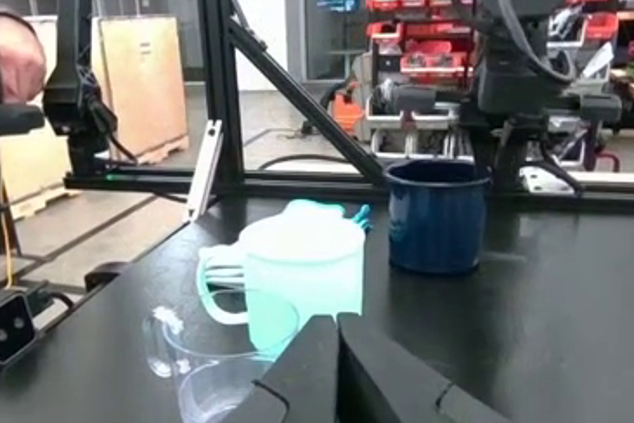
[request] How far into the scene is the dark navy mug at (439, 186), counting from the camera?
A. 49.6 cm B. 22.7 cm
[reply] A
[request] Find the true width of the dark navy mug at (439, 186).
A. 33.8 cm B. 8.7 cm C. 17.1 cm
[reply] B
